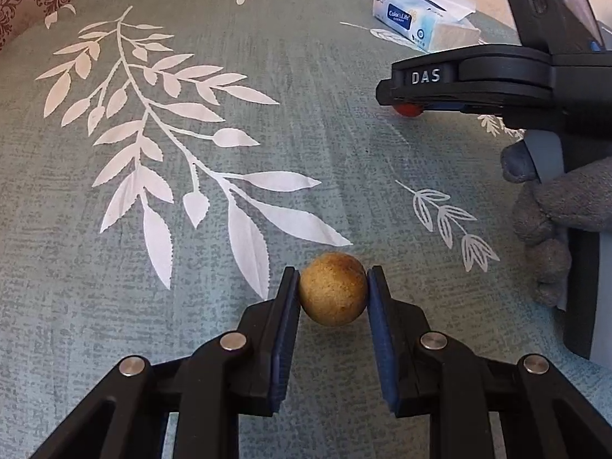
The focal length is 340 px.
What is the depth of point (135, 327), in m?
0.11
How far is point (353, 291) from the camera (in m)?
0.11
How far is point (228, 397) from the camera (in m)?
0.06
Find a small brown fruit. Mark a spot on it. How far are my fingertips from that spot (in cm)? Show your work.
Where the fingertips would meet: pixel (332, 278), depth ~ 13.1 cm
Small brown fruit: pixel (331, 282), depth ~ 10.7 cm
Ahead = object depth - fingertip depth = 10.7 - 13.1 = -2.4 cm
Right of the fingertips ~ 0.0 cm
Down from the fingertips ~ -0.5 cm
Straight-line distance = sqrt(ahead**2 + right**2 + down**2) = sqrt((-2.4)**2 + 0.0**2 + (-0.5)**2) = 2.5 cm
